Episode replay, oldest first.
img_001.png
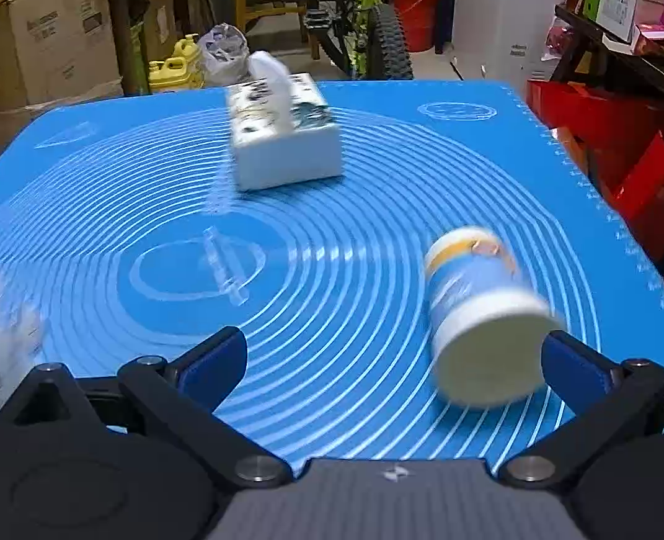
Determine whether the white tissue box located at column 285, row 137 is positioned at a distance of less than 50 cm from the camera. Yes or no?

Yes.

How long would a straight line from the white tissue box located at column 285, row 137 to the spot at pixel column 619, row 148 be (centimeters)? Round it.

Approximately 87 cm.

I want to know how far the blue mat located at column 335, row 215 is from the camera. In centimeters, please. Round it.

Approximately 36 cm.

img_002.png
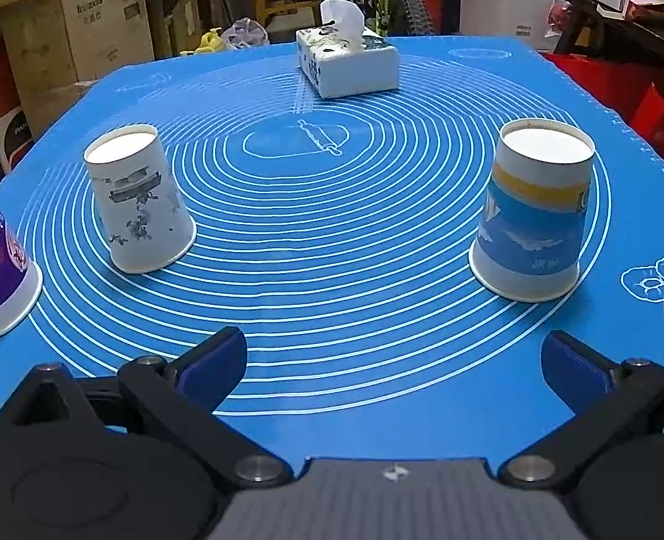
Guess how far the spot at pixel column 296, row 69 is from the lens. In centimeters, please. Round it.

Approximately 55 cm.

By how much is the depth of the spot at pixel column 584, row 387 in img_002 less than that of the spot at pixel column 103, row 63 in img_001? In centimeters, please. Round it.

97 cm.

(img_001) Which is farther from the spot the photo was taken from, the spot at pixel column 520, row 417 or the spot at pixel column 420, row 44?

The spot at pixel column 420, row 44.

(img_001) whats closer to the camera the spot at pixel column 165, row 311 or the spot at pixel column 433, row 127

The spot at pixel column 165, row 311.

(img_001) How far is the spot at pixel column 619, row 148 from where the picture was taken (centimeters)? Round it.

Approximately 88 cm.

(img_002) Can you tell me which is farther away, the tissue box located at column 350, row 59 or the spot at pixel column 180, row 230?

The tissue box located at column 350, row 59.

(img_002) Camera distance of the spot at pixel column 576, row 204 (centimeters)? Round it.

Approximately 21 cm.

